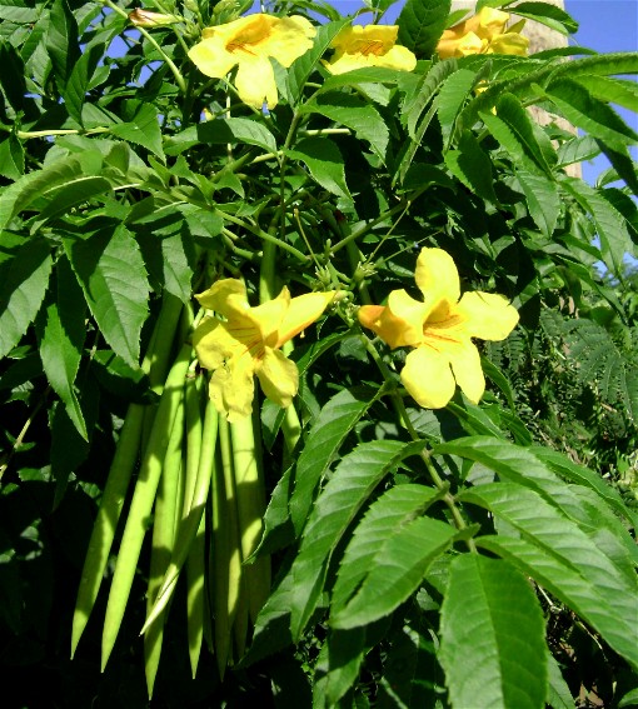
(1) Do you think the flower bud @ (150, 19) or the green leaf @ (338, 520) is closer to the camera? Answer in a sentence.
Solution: In the comparison between the flower bud @ (150, 19) and the green leaf @ (338, 520), the closer to the camera is the green leaf.
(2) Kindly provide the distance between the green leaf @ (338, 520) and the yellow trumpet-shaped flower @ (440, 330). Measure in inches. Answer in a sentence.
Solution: In the real scene, the green leaf @ (338, 520) and the yellow trumpet-shaped flower @ (440, 330) are separated by 4.7 in, point to point.
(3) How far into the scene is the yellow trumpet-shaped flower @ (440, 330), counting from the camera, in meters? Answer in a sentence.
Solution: Relative to the camera, the yellow trumpet-shaped flower @ (440, 330) sits at a depth of 0.532 m.
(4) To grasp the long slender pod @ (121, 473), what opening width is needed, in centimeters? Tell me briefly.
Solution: The long slender pod @ (121, 473) has a width of 1.0 cm.
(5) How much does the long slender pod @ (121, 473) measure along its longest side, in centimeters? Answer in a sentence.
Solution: The real-world length of the long slender pod @ (121, 473) comes to approximately 16.4 cm.
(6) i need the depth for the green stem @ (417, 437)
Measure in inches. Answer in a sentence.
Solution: The green stem @ (417, 437) appears at a camera distance of 20.3 in.
